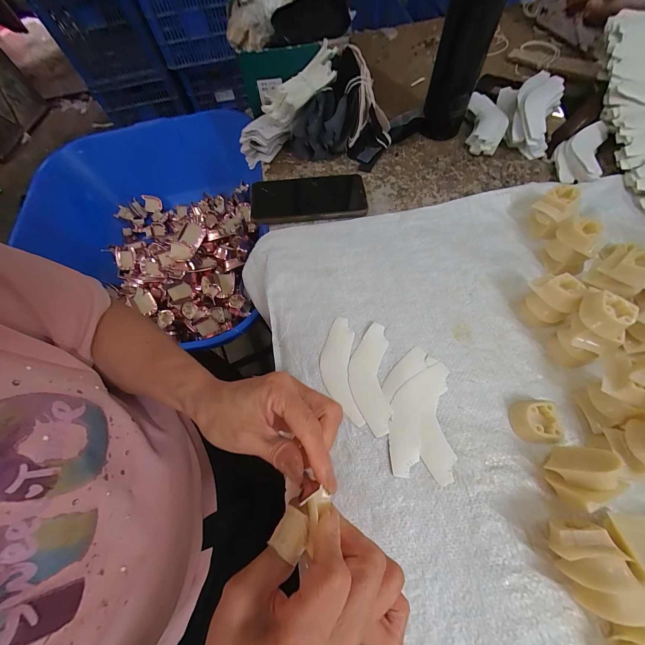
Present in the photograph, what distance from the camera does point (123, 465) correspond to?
223 millimetres

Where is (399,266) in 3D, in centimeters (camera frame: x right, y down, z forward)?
(9.8, -7.0, 35.8)

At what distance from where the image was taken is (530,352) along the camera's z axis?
0.301 metres

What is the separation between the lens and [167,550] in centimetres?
23.6

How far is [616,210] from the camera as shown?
37.1 centimetres

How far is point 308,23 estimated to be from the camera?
0.438 m

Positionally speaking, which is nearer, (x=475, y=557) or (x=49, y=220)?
(x=475, y=557)

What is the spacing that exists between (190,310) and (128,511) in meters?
0.362

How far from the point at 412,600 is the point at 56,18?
199.1cm

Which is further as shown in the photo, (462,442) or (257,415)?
(462,442)

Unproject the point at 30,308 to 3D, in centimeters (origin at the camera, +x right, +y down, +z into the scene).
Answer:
(-21.0, -1.0, 20.3)

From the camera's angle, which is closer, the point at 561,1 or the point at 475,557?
the point at 475,557

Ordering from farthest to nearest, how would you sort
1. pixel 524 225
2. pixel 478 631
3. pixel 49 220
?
pixel 49 220 → pixel 524 225 → pixel 478 631

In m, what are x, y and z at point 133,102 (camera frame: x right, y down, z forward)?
(-0.965, -1.124, 1.444)

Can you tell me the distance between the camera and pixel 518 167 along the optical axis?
42.9cm

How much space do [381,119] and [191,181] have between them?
1.782 feet

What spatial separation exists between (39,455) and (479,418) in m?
0.340

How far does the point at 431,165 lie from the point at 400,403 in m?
0.374

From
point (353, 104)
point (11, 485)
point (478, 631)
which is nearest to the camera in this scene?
point (11, 485)

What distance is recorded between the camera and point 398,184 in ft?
1.389

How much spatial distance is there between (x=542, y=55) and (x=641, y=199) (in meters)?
0.385

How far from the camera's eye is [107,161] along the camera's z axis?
0.687 m

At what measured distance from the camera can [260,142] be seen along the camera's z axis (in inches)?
17.39
